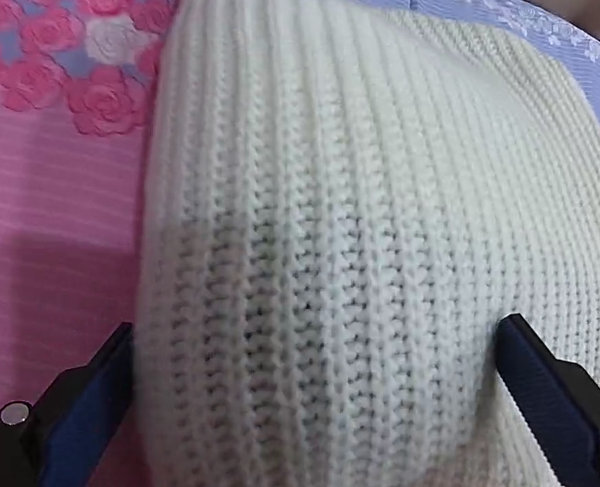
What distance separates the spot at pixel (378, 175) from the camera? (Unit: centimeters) 11.3 centimeters
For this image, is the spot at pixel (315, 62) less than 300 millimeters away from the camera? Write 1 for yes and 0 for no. 1
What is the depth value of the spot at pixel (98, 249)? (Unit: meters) 0.134 meters
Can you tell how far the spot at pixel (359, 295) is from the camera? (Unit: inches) 4.0 inches
